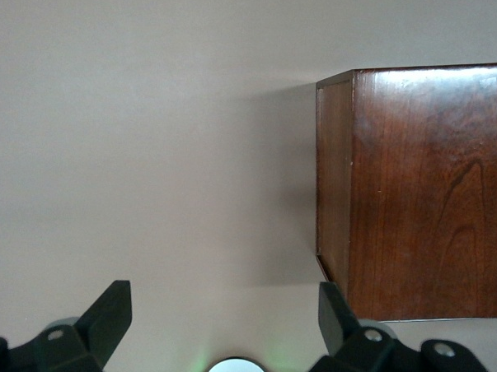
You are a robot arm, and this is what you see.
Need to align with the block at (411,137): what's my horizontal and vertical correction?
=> 216 mm right, 92 mm up
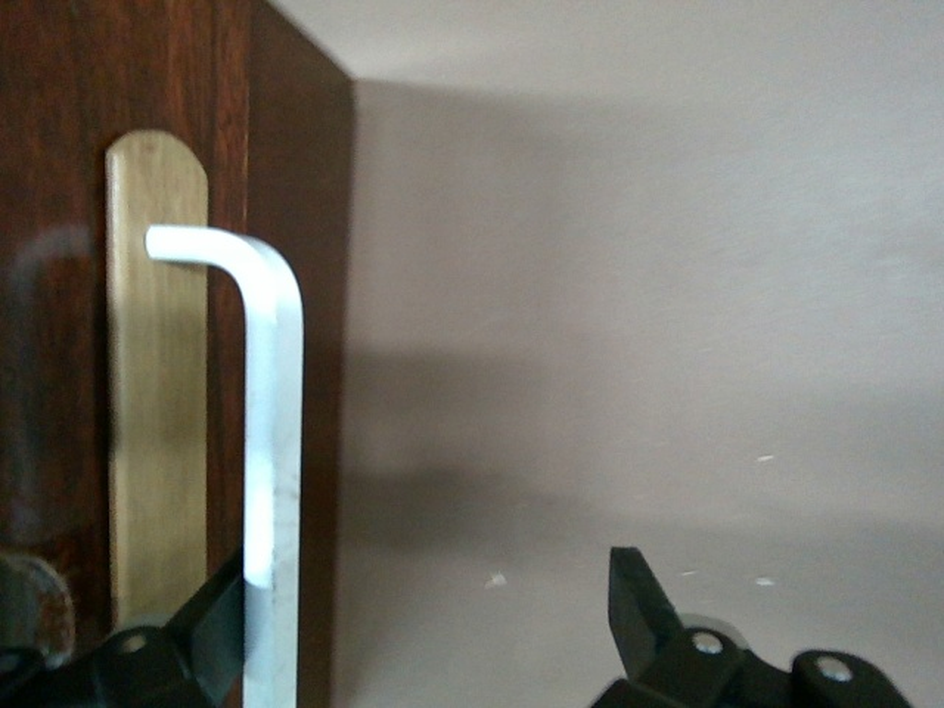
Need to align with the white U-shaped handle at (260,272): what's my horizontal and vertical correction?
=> 37 mm left, 85 mm up
